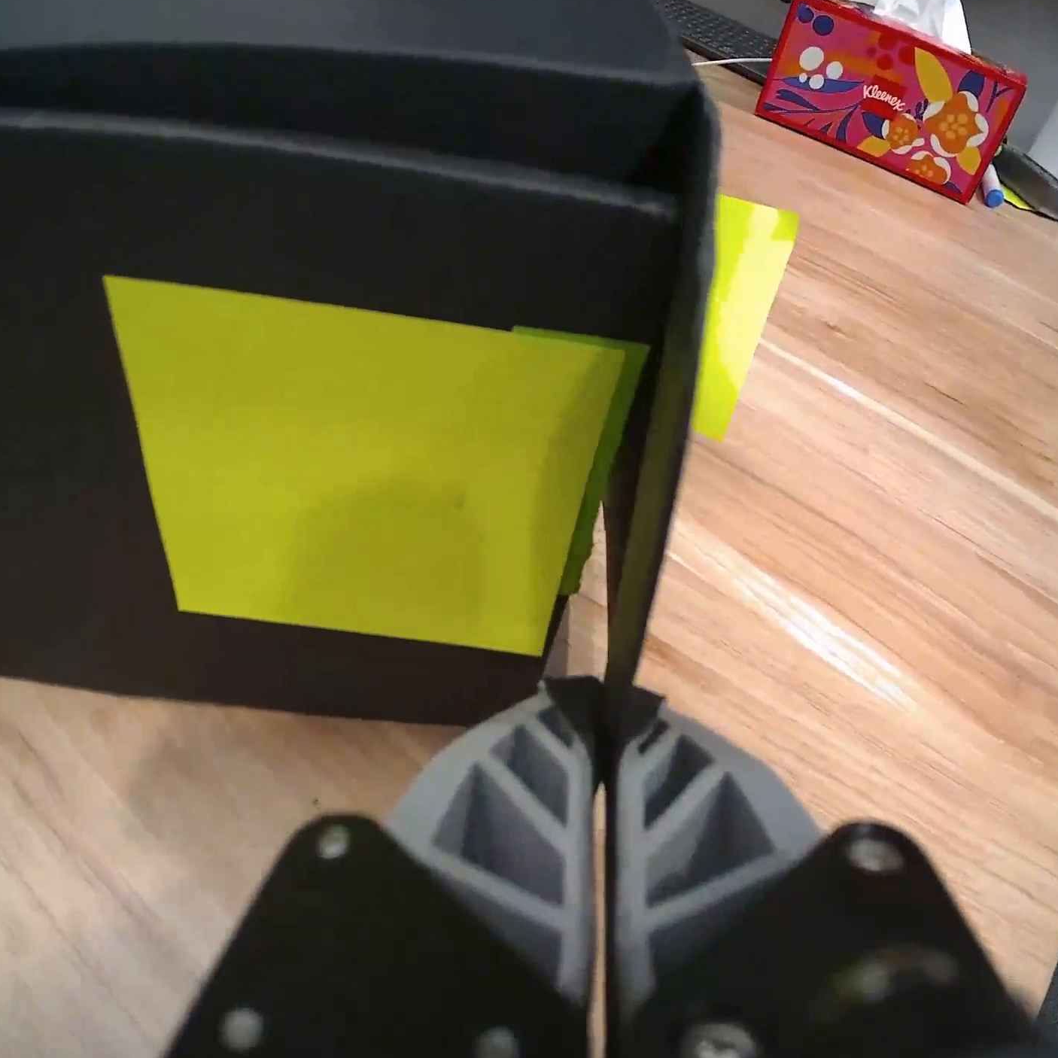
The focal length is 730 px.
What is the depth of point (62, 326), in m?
0.10
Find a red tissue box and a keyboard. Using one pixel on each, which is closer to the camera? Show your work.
Red tissue box: at (861, 83), depth ≈ 64.0 cm
Keyboard: at (713, 37), depth ≈ 88.6 cm
Compare the depths: 64.0 < 88.6
Closer: red tissue box
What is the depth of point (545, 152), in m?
0.10
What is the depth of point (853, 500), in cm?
31.0
